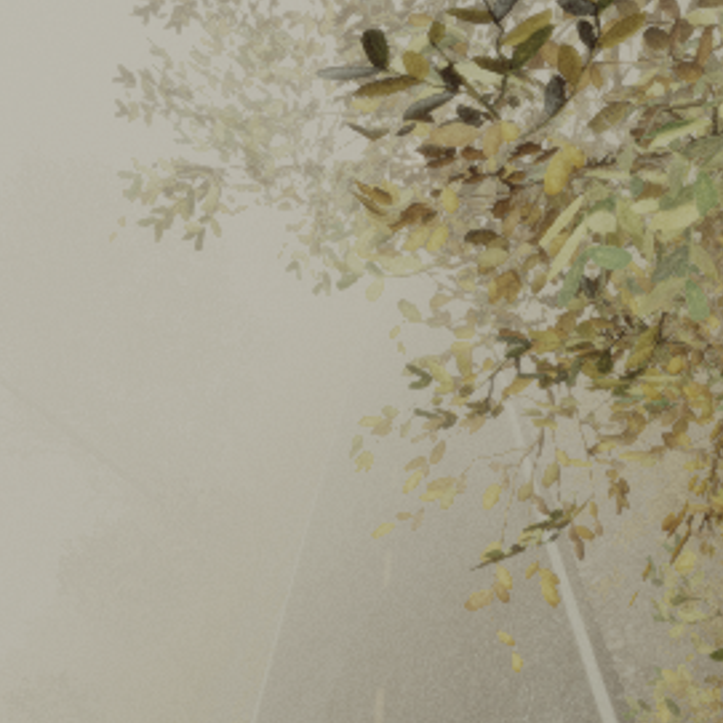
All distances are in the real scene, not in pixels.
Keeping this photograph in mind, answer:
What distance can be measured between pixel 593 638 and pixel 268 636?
461 inches

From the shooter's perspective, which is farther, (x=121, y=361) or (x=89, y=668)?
(x=121, y=361)

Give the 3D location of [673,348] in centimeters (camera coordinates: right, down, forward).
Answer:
(95, -4, 255)

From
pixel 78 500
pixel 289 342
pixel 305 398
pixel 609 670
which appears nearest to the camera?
pixel 609 670

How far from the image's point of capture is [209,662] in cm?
2141

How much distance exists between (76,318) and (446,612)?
3086cm

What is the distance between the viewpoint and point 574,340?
3.66 m

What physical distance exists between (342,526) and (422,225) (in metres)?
20.0

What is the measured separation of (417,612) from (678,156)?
45.9ft

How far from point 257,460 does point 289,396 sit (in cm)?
769

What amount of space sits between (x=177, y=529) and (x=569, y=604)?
69.6 feet

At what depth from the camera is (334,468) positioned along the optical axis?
2818 centimetres

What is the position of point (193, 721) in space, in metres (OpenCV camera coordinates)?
(-3.62, 7.81, 18.36)

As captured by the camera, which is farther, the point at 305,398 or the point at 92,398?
the point at 305,398

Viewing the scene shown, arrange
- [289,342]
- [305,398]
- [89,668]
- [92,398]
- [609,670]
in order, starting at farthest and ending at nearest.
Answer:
1. [289,342]
2. [305,398]
3. [92,398]
4. [89,668]
5. [609,670]

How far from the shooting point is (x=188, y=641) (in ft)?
80.3

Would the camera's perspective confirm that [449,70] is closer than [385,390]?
Yes
